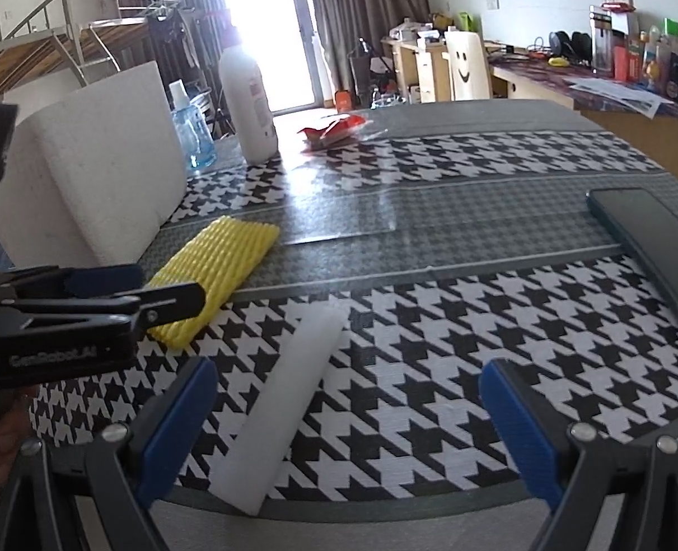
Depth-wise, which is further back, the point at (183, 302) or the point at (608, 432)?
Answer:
point at (183, 302)
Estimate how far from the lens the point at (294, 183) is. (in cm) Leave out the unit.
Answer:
32.1
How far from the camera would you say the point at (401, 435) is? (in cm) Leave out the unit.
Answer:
12.6
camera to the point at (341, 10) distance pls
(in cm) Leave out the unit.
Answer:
276.1
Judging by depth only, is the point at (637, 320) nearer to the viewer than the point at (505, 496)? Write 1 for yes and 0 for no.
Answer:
0
